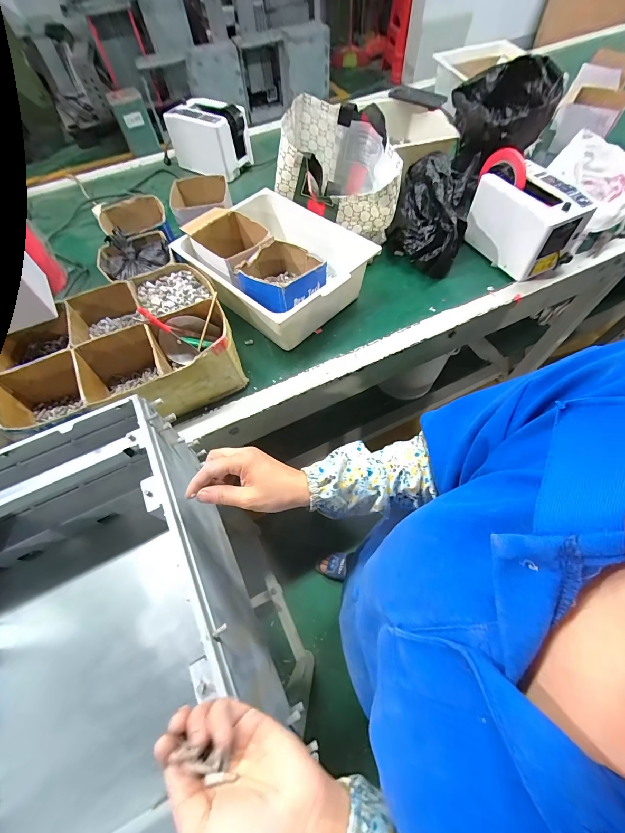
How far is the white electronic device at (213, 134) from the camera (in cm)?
102.3
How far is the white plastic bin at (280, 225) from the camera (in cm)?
73.9
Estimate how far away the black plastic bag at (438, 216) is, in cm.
81.8
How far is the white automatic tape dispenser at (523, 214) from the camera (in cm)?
76.0
